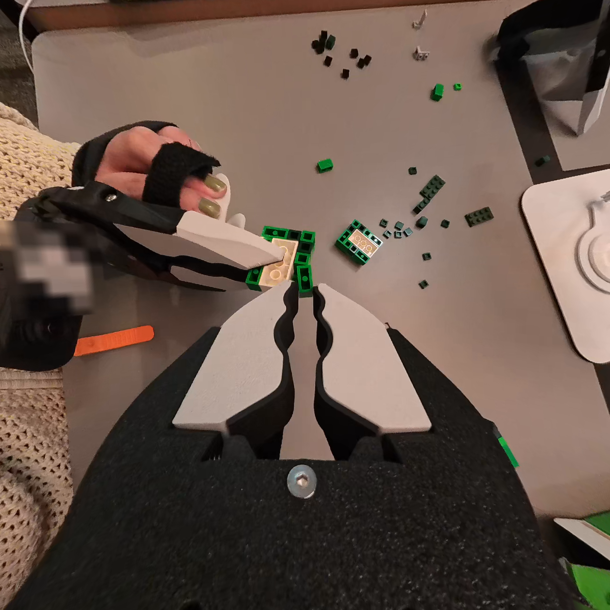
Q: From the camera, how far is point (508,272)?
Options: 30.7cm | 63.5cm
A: 30.7cm
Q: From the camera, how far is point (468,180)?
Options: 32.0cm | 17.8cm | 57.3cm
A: 32.0cm
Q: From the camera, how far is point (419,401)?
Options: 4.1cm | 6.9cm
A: 6.9cm
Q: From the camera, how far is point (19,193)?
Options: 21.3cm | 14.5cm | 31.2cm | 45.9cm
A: 21.3cm
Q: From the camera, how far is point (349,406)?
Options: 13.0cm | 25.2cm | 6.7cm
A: 6.7cm
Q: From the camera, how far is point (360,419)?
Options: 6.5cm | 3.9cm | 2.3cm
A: 6.5cm
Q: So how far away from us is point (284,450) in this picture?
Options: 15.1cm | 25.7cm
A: 25.7cm
